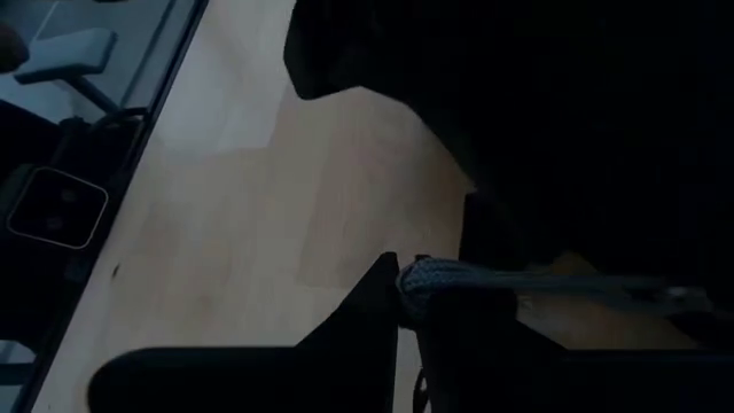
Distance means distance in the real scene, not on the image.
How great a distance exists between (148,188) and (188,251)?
0.072m

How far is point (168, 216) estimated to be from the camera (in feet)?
0.765

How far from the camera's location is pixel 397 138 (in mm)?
185

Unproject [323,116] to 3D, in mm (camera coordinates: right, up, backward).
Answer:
(-26, 52, -211)

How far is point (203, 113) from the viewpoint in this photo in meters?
0.260

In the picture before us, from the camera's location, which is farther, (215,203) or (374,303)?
(215,203)

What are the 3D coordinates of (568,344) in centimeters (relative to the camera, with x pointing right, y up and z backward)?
(6.7, -4.6, -12.5)

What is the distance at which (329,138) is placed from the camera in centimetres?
20.3

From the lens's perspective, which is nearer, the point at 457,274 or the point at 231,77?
the point at 457,274

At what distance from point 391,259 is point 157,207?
202mm

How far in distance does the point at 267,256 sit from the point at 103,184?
6.01 inches

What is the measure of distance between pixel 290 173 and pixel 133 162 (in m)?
0.147

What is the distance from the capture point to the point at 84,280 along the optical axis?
24.2 cm

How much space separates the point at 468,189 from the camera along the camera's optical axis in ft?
0.526

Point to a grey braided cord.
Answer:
[460, 279]

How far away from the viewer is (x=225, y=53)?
0.278 meters

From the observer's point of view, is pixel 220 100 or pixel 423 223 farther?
pixel 220 100

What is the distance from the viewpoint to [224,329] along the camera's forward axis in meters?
0.183
